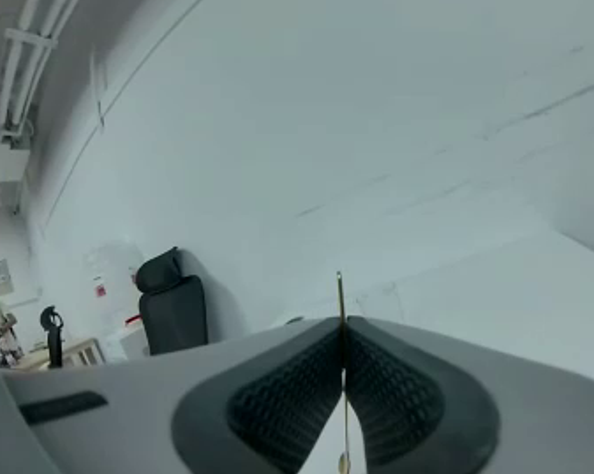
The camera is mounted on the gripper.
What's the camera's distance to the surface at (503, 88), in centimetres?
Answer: That's 49.0cm.
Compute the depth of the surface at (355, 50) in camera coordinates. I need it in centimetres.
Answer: The depth is 66.9cm.
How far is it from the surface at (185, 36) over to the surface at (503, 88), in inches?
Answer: Somewhere around 52.5in.
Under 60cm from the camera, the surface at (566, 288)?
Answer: yes
